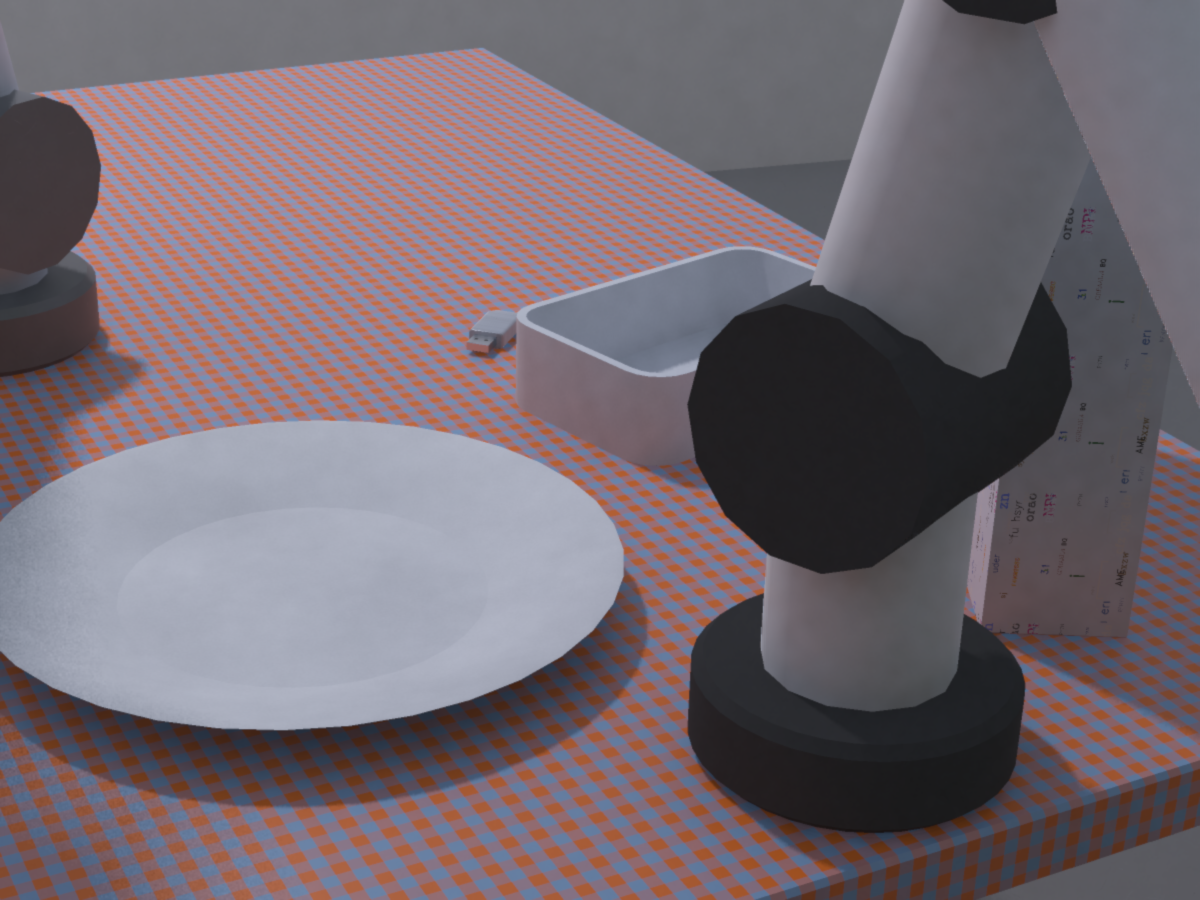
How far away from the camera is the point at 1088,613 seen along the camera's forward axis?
80.6 cm

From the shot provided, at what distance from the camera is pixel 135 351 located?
1045mm

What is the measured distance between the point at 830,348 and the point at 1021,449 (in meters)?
0.092

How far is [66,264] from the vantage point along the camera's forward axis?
41.59 inches

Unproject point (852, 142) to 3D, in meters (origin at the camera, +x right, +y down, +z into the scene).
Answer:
(0.428, -0.521, 3.494)

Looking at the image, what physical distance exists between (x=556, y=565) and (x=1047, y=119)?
1.022ft

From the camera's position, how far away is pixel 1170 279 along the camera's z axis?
52.2 centimetres

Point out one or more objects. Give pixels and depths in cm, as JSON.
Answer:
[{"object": "plate", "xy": [301, 574], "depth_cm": 83.1}]

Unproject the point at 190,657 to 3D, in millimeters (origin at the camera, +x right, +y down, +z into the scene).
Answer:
(-153, 78, 771)

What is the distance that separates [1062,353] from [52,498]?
419 millimetres

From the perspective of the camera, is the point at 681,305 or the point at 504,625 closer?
the point at 504,625

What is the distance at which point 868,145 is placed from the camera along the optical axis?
0.622m

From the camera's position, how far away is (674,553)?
0.865m

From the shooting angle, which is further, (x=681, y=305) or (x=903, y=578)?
(x=681, y=305)

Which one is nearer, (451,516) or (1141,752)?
(1141,752)

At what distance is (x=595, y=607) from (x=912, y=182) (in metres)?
0.242

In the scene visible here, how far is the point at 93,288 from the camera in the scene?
104.4cm

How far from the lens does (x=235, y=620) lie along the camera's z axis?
2.613ft
